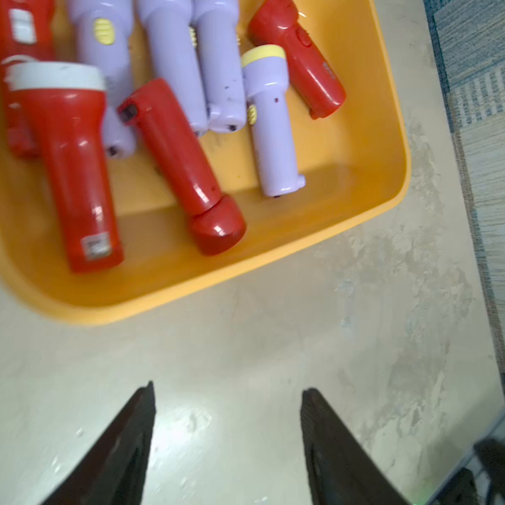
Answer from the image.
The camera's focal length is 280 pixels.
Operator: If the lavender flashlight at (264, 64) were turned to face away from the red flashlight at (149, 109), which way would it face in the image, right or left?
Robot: right
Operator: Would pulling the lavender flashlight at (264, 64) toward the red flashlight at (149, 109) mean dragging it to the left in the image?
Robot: yes
